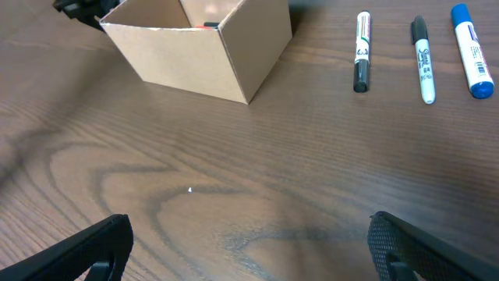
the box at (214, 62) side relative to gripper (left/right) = left
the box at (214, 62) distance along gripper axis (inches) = 7.8
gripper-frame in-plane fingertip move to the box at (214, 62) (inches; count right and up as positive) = [-1.4, 1.4]
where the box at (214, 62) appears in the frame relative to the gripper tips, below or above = above
